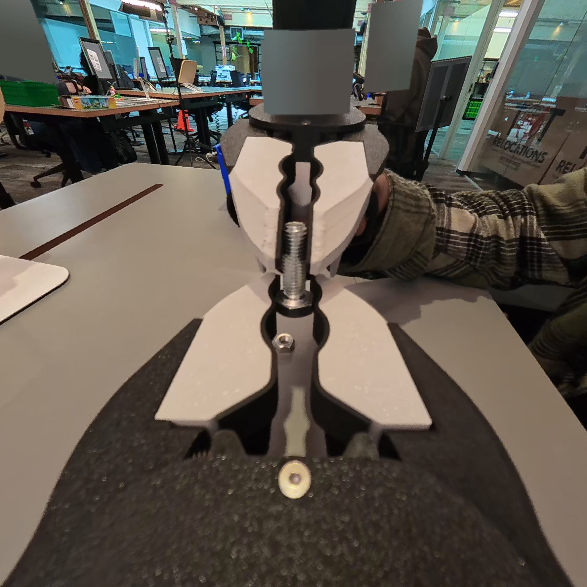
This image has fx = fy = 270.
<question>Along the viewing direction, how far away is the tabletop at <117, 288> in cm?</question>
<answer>The tabletop at <117, 288> appears at a camera distance of 30.9 cm.</answer>
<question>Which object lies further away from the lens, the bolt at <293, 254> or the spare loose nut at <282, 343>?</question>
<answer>Between the bolt at <293, 254> and the spare loose nut at <282, 343>, the object deeper in the scene is the spare loose nut.</answer>
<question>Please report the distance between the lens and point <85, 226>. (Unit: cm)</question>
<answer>From the look of it, point <85, 226> is 42.5 cm from the camera.</answer>
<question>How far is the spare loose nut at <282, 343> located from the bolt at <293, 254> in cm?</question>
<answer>A string stretched from the spare loose nut at <282, 343> to the bolt at <293, 254> would measure 15.6 cm.</answer>
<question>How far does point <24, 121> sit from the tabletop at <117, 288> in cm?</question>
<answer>The estimated distance from point <24, 121> to the tabletop at <117, 288> is 320.5 cm.</answer>
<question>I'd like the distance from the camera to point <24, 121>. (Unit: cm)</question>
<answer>From the viewpoint of this photo, point <24, 121> is 230.0 cm away.</answer>
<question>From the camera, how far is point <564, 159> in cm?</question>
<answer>From the look of it, point <564, 159> is 235.0 cm from the camera.</answer>
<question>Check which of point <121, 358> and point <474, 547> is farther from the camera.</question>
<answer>Given point <121, 358> and point <474, 547>, the farther one from the lens is point <121, 358>.</answer>
